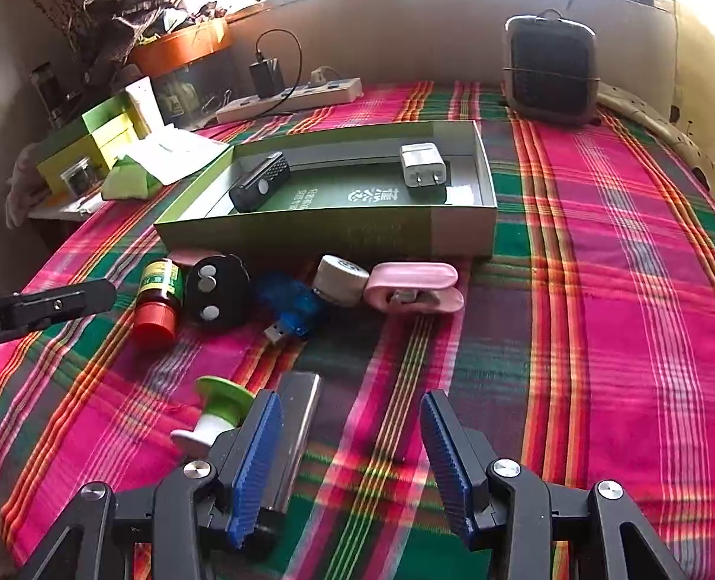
I want to know how far point [442, 198] is from the camera. [inches] Format: JSON
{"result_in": 10.3}

For this image, is the camera closer to point [541, 139] or not, when compared with point [237, 579]? Format: JSON
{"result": false}

Tell me how far into the scene the metal bar at [300, 420] sits, measured from the camera. [inches] Format: JSON
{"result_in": 5.8}

What is the distance between the camera and point [278, 547], in inches? Format: JSON
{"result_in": 4.5}

Which one is more in the foreground, point [256, 474] or point [536, 336]? Format: JSON
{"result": "point [256, 474]"}

Estimate how far from the lens point [330, 359] is. [inches] Format: JSON
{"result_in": 7.0}

What is the Euclidean distance between the metal bar at [300, 420] and point [237, 579], in inches? Format: JSON
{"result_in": 3.0}

